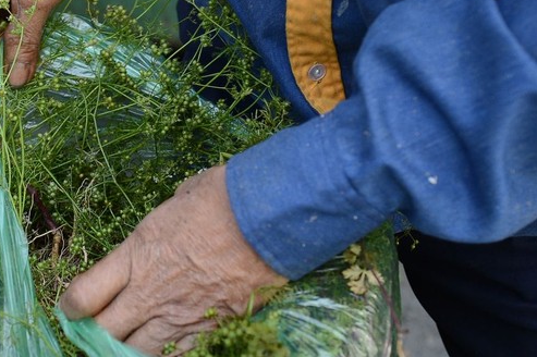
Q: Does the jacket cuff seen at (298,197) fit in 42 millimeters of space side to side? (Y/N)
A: N.
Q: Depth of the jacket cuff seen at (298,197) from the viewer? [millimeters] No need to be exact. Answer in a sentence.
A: The camera sees the jacket cuff seen at (298,197) at a depth of 800 millimeters.
